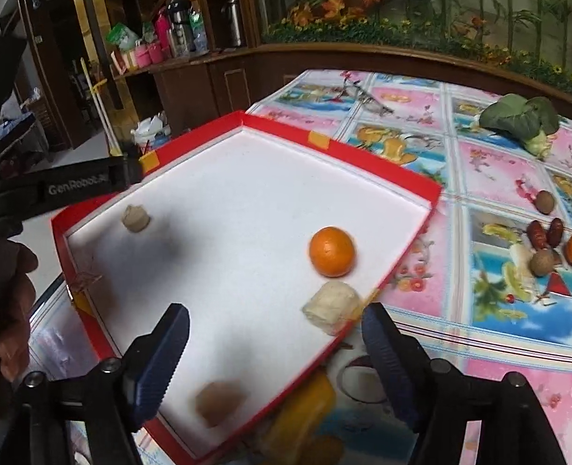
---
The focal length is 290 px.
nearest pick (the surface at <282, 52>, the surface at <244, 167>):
The surface at <244, 167>
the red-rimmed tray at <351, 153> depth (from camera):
25.3 centimetres
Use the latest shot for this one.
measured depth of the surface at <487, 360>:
13.0 centimetres
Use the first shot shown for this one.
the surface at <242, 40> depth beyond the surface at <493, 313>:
106.3 centimetres
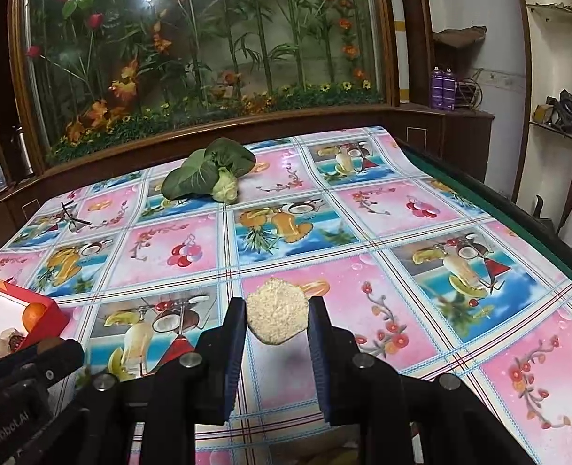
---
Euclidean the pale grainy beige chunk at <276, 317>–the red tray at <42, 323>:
21.0 centimetres
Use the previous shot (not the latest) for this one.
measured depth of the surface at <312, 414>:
12.7 centimetres
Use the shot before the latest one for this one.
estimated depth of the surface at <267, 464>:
10.8 centimetres
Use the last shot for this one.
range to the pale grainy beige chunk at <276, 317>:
12.2 centimetres
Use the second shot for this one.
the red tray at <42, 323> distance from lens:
17.0 centimetres
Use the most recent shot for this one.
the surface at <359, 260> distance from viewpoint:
25.2 centimetres
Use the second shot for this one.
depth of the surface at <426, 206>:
32.9 centimetres
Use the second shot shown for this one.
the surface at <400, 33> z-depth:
113.2 centimetres
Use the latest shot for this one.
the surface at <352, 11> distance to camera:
102.8 centimetres
